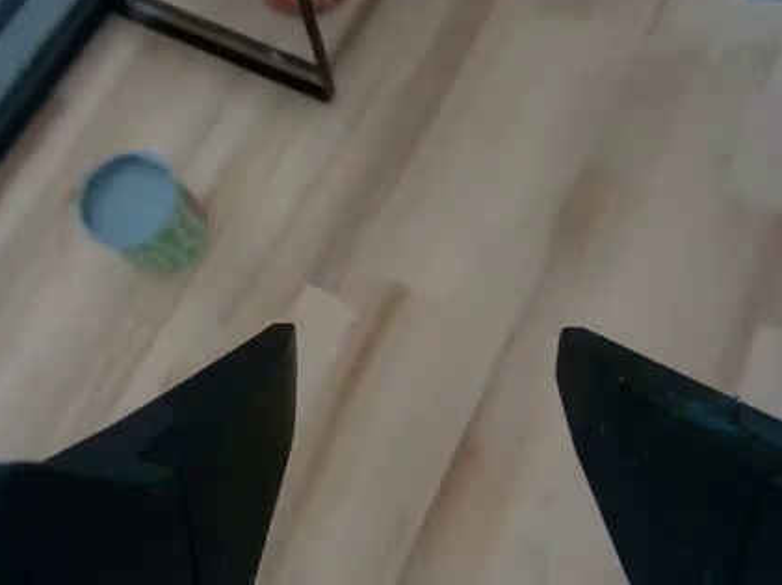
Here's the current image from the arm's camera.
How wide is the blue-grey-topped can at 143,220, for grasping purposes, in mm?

58 mm

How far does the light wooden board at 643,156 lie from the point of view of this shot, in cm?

42 cm

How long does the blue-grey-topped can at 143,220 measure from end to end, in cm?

9 cm

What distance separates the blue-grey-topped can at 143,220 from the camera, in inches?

15 in

